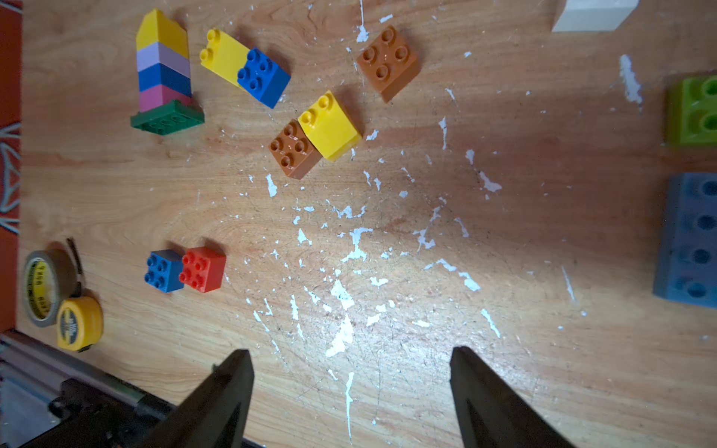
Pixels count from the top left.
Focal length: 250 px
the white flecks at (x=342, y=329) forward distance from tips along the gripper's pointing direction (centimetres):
9
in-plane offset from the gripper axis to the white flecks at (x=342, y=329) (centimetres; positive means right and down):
(-1, 8)
